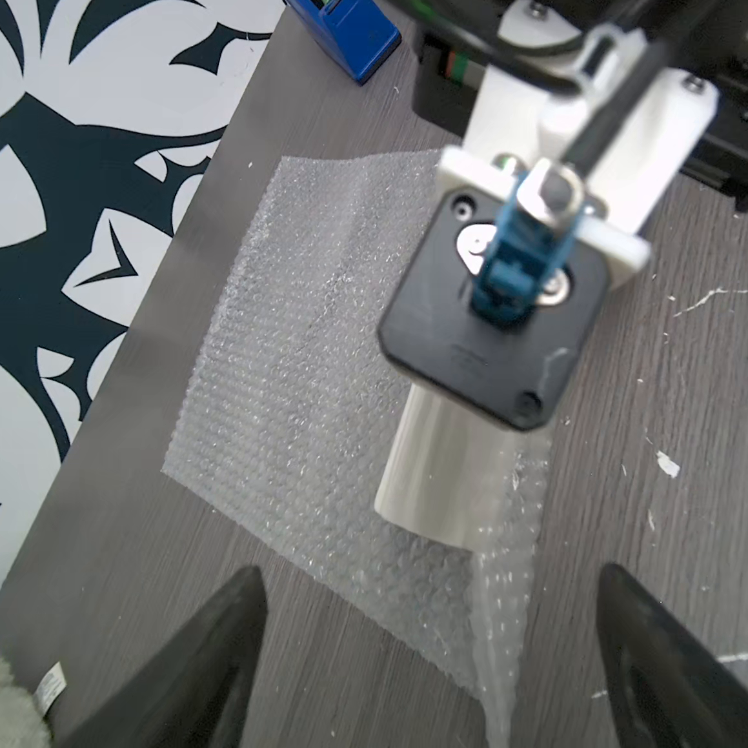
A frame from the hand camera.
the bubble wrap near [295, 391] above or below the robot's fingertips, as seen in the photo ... Above
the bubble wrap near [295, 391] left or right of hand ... Left
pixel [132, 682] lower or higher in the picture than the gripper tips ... Lower
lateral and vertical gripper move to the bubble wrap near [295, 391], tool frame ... 9.2cm to the left / 8.8cm down
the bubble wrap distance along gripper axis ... 21.9cm
